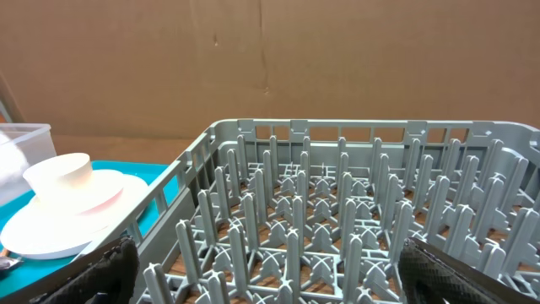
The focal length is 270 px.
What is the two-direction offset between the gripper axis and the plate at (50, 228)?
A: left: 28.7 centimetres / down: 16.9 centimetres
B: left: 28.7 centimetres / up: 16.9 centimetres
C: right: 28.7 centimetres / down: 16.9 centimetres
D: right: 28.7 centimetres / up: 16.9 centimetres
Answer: A
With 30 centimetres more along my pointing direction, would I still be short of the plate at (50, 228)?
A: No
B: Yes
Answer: A
